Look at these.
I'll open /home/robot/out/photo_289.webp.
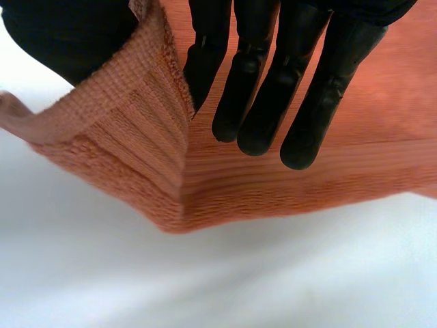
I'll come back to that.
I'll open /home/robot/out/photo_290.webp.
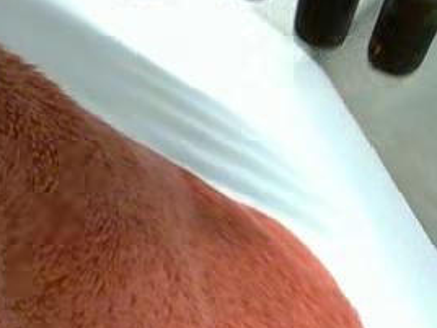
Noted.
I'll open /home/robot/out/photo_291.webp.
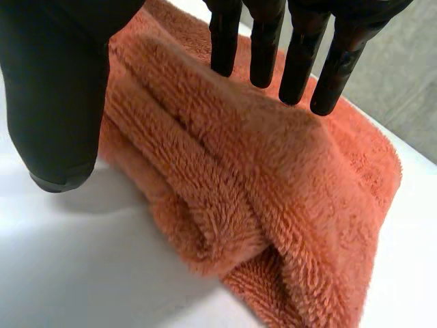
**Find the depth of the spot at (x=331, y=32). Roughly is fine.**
Around 0.67m.

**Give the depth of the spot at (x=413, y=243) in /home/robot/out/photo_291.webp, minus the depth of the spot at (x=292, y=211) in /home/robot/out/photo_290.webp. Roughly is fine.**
-0.22m.

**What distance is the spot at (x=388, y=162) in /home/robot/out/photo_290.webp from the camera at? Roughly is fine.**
Around 0.80m.

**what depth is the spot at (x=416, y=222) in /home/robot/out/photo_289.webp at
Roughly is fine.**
Around 0.23m.

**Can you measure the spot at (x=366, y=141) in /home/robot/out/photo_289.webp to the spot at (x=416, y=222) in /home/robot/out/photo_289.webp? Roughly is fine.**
Around 0.09m.

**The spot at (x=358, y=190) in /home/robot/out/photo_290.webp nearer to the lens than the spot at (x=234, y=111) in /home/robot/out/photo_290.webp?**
Nope.

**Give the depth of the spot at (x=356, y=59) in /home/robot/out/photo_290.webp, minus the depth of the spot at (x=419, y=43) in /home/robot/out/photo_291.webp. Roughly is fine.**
0.33m.

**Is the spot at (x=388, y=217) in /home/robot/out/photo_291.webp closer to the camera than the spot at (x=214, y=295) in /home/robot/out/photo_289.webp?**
Nope.

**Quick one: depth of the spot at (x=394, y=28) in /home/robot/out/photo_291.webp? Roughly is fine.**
Around 0.58m.

